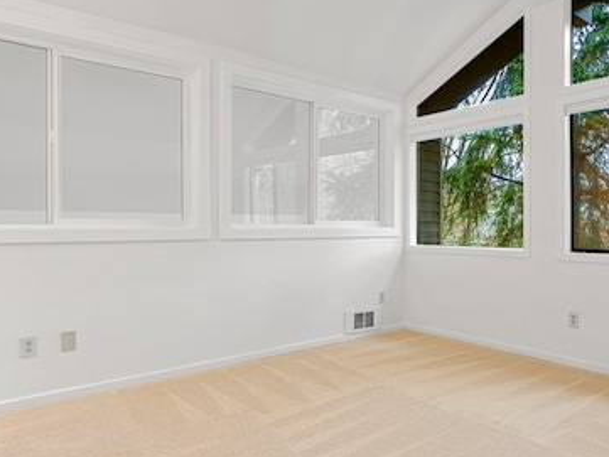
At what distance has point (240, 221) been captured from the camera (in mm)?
4000

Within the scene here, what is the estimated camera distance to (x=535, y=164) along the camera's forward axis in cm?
373

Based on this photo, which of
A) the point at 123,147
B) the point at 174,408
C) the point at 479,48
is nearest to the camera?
the point at 174,408

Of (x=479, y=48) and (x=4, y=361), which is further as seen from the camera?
(x=479, y=48)

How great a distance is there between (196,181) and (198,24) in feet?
3.52

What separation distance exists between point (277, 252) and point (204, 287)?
25.8 inches

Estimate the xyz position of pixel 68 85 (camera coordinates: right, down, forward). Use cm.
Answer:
(-146, -91, 337)

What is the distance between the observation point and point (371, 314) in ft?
15.3

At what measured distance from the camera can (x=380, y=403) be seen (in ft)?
9.48

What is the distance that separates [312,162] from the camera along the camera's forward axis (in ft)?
14.6

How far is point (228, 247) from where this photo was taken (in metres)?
3.83

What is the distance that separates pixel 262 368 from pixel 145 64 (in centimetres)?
229

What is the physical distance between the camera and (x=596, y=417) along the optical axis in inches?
101

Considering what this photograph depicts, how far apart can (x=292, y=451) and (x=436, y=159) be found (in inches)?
130

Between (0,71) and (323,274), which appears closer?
(0,71)

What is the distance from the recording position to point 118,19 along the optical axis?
3.33 m

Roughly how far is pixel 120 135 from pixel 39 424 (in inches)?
71.5

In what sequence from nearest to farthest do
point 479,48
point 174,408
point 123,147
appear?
point 174,408, point 123,147, point 479,48

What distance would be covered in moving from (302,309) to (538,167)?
7.36 feet

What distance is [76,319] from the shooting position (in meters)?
3.24

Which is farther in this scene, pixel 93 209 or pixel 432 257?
pixel 432 257

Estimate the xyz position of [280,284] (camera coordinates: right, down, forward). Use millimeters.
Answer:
(-169, 454, 4082)

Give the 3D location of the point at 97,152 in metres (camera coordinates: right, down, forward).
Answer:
(-1.33, -0.50, 3.46)
